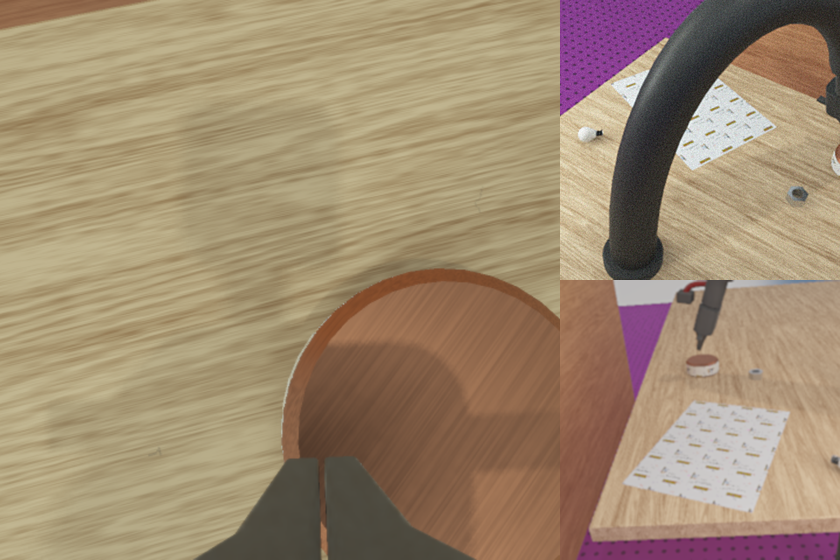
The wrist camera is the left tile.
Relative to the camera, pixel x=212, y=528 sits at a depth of 17.7 cm.
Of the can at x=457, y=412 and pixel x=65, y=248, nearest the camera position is the can at x=457, y=412.
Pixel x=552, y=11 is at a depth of 19.9 cm.
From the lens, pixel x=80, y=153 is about 19.3 cm away.
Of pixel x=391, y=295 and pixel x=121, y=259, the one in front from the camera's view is pixel x=391, y=295.
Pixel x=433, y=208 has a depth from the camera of 19.0 cm.
